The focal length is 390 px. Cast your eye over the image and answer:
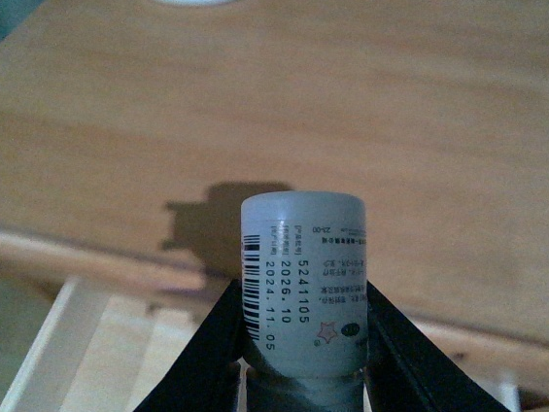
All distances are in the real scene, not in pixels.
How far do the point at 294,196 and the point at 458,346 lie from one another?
0.13 m

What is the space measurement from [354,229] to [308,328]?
24 millimetres

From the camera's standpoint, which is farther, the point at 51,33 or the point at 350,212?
the point at 51,33

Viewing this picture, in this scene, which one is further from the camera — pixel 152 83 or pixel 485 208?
pixel 152 83

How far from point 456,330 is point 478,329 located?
0.035ft

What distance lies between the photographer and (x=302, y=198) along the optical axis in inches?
3.24

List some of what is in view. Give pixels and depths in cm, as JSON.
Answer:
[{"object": "nightstand", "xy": [363, 98], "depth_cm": 24.8}, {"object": "medicine bottle", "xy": [304, 253], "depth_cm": 8.1}]

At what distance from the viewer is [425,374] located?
6.7cm

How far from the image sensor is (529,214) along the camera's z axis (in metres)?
0.20

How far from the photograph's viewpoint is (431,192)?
0.677ft

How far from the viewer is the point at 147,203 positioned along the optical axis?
198mm

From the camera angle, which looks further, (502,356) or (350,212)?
(502,356)

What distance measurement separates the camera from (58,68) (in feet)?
0.83

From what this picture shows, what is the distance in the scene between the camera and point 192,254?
0.599ft

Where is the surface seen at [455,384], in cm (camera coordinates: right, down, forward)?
(3.1, 3.0, 6.5)

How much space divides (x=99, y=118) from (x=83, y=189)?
5.3 centimetres

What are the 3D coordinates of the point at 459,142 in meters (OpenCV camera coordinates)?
(0.108, -0.037, 0.228)

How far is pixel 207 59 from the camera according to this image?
266mm
